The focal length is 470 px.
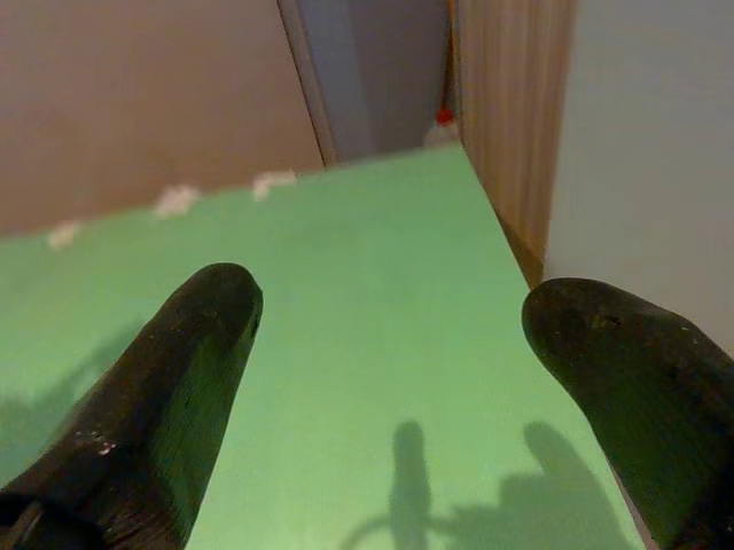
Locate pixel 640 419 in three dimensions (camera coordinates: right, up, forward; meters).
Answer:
(0.042, -0.023, 0.072)

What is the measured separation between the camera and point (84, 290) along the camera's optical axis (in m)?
0.47

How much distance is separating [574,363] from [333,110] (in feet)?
3.23

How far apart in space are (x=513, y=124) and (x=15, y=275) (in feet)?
2.19

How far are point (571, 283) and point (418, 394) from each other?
214 millimetres

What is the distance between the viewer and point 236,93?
36.59 inches

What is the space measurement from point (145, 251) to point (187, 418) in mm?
481

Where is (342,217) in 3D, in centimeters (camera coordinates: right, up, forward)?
(-2.5, 5.2, 46.0)

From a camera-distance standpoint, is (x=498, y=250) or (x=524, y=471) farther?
(x=498, y=250)

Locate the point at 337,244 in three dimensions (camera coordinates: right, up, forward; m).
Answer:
(-0.027, 0.023, 0.426)

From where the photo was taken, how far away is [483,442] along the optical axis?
25.8 cm

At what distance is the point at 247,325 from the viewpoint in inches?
3.61

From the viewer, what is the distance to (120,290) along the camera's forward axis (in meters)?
0.45

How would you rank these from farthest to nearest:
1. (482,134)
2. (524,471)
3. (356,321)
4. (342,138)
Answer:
(342,138)
(482,134)
(356,321)
(524,471)

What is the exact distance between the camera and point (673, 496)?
6.8cm

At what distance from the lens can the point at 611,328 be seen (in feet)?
0.25

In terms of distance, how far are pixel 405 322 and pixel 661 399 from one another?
0.27m

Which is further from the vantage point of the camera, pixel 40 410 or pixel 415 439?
pixel 40 410

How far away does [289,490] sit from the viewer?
0.27 meters

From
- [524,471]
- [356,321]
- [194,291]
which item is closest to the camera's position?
[194,291]

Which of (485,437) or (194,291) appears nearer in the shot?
(194,291)

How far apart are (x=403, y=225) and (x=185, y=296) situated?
14.04 inches

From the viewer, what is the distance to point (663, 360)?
0.07 m
